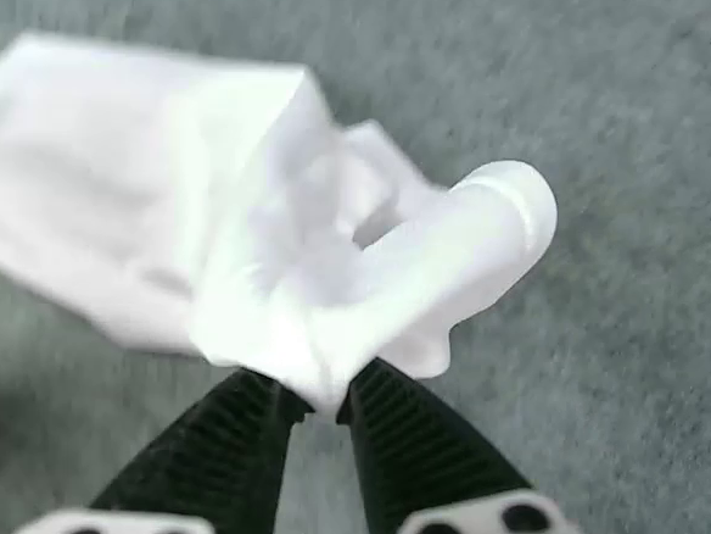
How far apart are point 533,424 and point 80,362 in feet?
0.787

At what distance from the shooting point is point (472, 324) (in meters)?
0.289

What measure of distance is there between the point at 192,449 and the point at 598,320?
0.824ft

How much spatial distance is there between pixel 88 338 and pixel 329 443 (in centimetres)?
13.7

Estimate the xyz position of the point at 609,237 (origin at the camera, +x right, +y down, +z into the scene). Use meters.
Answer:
(0.131, -0.015, 0.286)

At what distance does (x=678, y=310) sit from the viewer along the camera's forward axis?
0.289 metres

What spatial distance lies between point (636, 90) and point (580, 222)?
0.071 metres

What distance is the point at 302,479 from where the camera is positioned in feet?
0.979

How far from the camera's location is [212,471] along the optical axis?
0.087m

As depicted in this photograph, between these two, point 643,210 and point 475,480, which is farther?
point 643,210

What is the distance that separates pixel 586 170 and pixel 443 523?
248mm

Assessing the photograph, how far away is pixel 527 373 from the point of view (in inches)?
11.53

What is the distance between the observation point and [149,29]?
0.274 meters

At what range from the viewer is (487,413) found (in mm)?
295

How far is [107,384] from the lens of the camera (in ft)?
0.955

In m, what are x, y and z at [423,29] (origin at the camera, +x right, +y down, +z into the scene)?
(0.034, -0.119, 0.276)

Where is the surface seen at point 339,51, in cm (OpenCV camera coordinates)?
(-0.8, -10.8, 27.6)

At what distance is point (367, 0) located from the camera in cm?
27.4

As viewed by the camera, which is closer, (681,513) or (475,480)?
(475,480)

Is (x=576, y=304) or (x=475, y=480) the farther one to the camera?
(x=576, y=304)

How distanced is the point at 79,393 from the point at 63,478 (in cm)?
4.7
